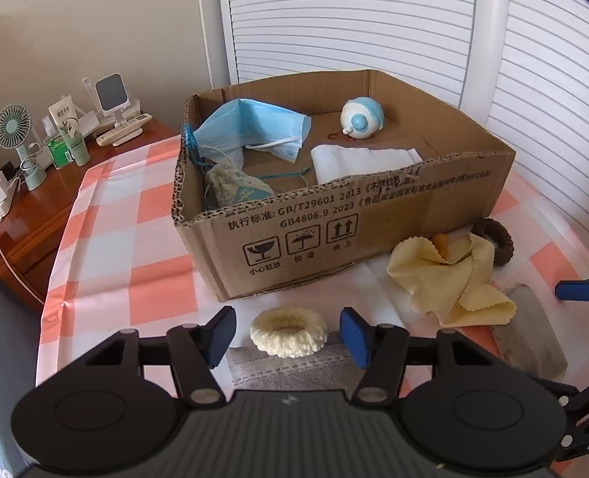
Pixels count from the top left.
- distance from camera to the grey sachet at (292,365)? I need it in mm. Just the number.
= 141
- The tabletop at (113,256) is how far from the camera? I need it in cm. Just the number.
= 22.0
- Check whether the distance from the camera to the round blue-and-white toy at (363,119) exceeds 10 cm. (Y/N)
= Y
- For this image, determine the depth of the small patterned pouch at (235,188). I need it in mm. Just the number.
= 206
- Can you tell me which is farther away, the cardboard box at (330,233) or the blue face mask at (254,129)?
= blue face mask
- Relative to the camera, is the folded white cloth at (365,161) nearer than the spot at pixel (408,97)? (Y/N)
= Y
